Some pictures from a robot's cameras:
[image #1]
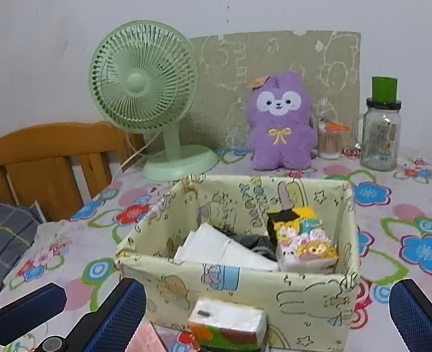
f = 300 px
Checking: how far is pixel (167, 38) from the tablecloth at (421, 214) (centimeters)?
Approx. 50.6 cm
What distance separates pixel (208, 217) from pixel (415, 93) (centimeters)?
Approx. 56.7 cm
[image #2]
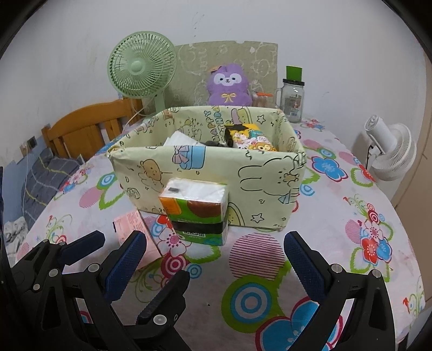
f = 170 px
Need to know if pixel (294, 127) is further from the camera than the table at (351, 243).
Yes
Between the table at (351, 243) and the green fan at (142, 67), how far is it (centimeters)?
Approx. 56.0 cm
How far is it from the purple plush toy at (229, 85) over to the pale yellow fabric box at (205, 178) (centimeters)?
Approx. 43.8 cm
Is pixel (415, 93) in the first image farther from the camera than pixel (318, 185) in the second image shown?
Yes
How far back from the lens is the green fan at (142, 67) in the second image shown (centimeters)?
Approx. 33.1 cm
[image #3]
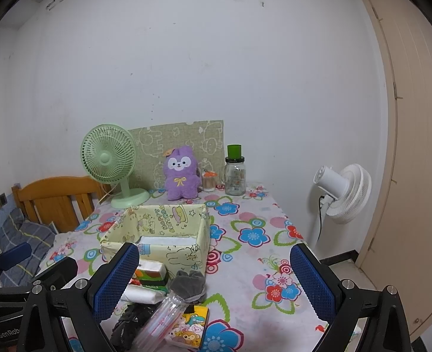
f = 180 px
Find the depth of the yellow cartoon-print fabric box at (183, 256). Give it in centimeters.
Approx. 26.9 cm
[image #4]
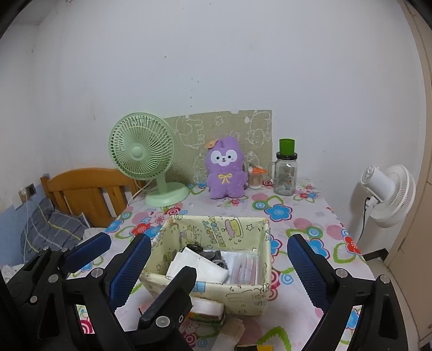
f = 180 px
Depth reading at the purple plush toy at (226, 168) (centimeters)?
Approx. 58.1 cm
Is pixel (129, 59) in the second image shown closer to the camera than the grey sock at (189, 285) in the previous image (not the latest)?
No
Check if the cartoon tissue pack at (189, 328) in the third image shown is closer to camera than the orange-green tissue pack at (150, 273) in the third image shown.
Yes
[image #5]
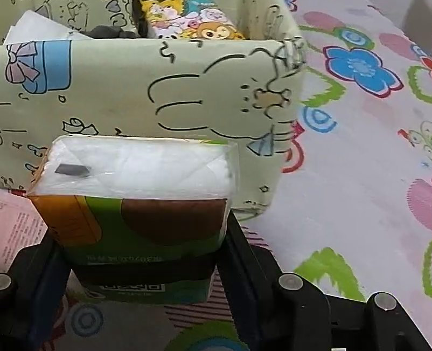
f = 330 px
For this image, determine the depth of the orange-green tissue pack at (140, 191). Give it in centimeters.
Approx. 7.9 cm
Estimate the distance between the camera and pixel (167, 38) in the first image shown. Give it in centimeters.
Approx. 46.8 cm
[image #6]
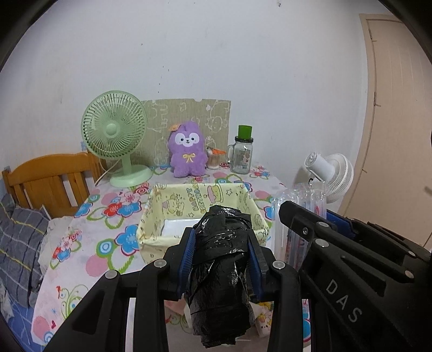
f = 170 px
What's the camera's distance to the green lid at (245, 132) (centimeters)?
Approx. 57.9 cm
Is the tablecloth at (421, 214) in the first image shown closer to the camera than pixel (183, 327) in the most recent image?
No
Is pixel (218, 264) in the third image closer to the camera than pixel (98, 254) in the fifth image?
No
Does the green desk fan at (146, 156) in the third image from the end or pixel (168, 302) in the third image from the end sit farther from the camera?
The green desk fan at (146, 156) in the third image from the end
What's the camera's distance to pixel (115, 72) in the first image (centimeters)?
Approx. 49.3 cm
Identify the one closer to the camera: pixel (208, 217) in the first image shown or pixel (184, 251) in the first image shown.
Pixel (184, 251) in the first image shown
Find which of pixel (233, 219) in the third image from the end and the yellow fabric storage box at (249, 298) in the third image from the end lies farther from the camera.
Pixel (233, 219) in the third image from the end
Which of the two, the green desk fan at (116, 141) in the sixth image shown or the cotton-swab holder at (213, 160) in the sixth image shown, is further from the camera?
The cotton-swab holder
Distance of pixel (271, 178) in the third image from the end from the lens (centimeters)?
Approx. 68.3 cm
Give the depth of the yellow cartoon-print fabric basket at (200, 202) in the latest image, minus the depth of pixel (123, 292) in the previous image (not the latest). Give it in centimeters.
24.0 cm
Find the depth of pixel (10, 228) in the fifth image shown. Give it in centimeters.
Approx. 12.7 cm
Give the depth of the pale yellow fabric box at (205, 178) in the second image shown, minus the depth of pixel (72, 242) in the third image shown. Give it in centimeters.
-26.2 cm
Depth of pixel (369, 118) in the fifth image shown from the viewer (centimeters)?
Approx. 23.3 cm
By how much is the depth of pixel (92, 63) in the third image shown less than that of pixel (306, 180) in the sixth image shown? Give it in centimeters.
33.9 cm
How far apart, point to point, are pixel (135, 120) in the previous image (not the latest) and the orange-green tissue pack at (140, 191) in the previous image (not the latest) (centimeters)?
Approx. 4.4 cm
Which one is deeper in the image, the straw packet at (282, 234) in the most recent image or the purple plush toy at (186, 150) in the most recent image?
The purple plush toy
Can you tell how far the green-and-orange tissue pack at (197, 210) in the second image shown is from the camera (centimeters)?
Approx. 12.9 cm
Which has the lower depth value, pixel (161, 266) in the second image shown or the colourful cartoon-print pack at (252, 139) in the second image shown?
Pixel (161, 266) in the second image shown
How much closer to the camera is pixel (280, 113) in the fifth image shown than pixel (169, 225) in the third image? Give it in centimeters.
29.9 cm
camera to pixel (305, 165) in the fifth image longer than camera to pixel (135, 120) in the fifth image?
Yes
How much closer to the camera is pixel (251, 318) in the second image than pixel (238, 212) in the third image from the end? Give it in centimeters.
40.5 cm
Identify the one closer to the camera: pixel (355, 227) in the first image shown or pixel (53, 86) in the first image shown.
Pixel (355, 227) in the first image shown
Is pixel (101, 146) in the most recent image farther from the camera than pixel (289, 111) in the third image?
No
